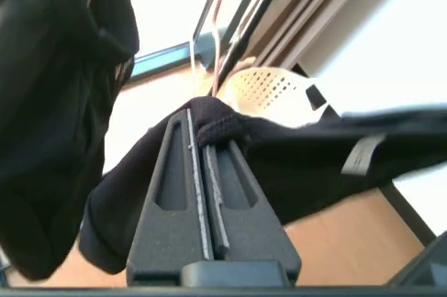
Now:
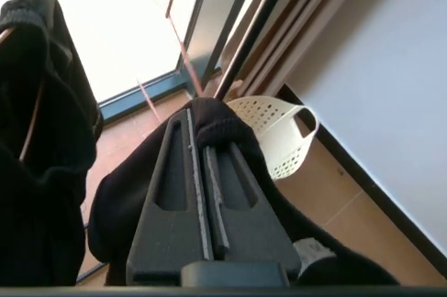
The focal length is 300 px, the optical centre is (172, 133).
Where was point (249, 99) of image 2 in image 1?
[263, 70]
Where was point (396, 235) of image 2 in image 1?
[395, 216]
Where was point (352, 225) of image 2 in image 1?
[352, 204]
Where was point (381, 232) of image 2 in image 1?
[380, 212]
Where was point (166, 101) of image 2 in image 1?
[180, 70]
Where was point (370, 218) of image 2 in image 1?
[370, 199]
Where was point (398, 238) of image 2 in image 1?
[396, 220]
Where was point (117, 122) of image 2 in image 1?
[130, 86]
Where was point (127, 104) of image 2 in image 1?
[141, 69]
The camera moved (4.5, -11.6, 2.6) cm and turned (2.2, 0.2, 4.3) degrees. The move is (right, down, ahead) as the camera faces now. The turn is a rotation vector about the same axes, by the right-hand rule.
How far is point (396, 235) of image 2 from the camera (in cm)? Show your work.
In image 1: (395, 216)
Lens distortion: small
With the camera's turn undone = (395, 216) rotated by (-2.2, -0.2, -4.3) degrees = (402, 211)
Shift in y = 211 - 235 = -24 px
Pixels from centre = 211 - 133 = 78 px
Depth = (focal length · move down - pixels from centre · move ahead) / shift = (300 · (-11.6) - 78 · 2.6) / (-24) = (-3480 - 202.8) / (-24) = -3682.8 / (-24) = 153.5 cm
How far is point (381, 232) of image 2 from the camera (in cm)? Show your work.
In image 1: (380, 212)
Lens distortion: small
With the camera's turn undone = (380, 212) rotated by (-2.2, -0.2, -4.3) degrees = (386, 208)
Shift in y = 208 - 232 = -24 px
Pixels from centre = 208 - 133 = 75 px
Depth = (focal length · move down - pixels from centre · move ahead) / shift = (300 · (-11.6) - 75 · 2.6) / (-24) = (-3480 - 195) / (-24) = -3675 / (-24) = 153.1 cm
